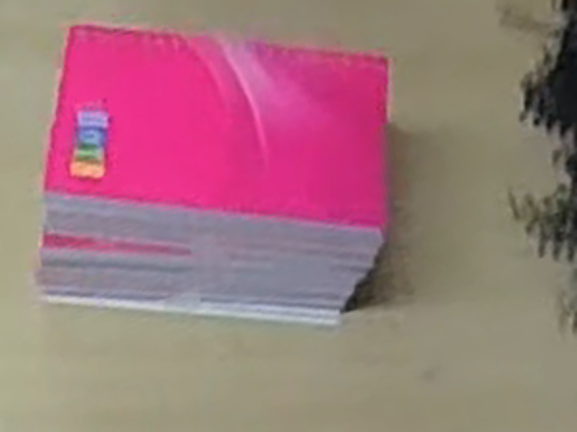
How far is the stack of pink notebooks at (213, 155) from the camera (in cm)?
60.9
